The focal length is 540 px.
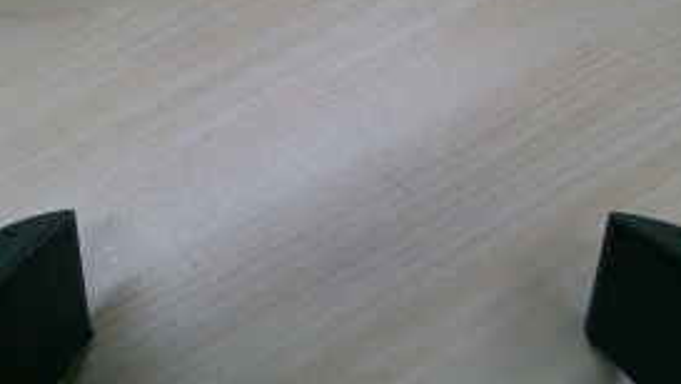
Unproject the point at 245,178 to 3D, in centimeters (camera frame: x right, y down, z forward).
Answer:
(-2.0, -0.3, 11.1)

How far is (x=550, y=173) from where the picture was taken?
117mm

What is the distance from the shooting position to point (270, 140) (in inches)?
4.55

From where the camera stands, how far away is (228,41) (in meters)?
0.13

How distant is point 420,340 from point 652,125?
2.87 inches

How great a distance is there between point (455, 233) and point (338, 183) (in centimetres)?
2.5

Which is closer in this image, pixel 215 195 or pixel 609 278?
pixel 609 278

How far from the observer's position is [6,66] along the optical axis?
0.391ft

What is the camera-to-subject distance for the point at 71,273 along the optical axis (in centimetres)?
7.7

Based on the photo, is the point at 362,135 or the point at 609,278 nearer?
the point at 609,278

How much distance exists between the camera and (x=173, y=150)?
0.368ft

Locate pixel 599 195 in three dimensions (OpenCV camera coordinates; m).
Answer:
(0.052, 0.001, 0.115)

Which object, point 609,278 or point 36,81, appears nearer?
point 609,278

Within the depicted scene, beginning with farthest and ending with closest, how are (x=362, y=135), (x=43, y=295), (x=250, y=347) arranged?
(x=362, y=135)
(x=250, y=347)
(x=43, y=295)

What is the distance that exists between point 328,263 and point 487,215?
0.110ft

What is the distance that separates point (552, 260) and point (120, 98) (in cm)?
9.7

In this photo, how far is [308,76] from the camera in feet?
0.41

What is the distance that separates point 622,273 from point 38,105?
0.12 m

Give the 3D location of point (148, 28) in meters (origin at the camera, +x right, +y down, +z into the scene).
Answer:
(-0.047, -0.040, 0.128)

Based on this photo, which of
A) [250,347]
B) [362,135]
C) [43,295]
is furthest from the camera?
[362,135]

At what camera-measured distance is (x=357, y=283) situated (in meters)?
0.10

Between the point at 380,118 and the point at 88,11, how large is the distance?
77mm

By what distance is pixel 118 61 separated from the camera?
0.402ft
